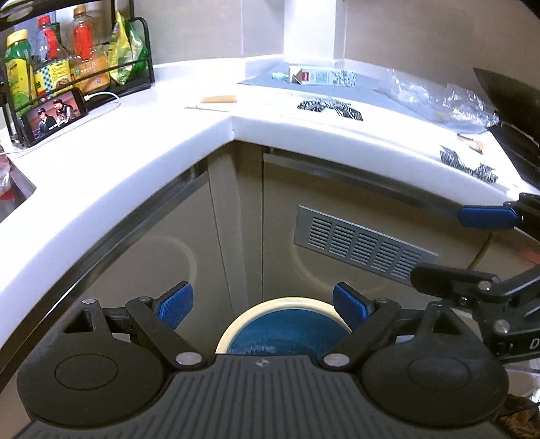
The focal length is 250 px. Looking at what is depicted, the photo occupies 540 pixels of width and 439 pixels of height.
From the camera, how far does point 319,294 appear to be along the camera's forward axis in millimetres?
487

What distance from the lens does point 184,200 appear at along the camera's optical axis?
29.5 cm

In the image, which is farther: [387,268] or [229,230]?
[229,230]

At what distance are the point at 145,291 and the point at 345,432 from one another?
0.292 metres

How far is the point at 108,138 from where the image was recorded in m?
0.276

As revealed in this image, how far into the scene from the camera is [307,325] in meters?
0.499

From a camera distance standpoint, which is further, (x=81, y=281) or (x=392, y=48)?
(x=392, y=48)

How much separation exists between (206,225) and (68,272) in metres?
0.215

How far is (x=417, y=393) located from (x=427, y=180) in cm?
25.7

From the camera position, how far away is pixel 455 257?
0.934ft

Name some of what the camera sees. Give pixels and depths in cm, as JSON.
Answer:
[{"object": "blue-lined bin", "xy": [287, 326], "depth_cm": 51.4}]

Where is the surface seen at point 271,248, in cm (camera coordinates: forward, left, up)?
(46.8, -1.3, -4.5)

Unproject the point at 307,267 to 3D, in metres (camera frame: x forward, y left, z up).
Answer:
(0.454, -0.080, -0.080)

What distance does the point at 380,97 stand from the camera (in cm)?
41.5

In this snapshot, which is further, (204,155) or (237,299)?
(237,299)

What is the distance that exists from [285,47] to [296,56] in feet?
0.136

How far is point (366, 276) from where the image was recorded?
1.296 ft

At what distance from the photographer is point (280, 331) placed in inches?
20.69
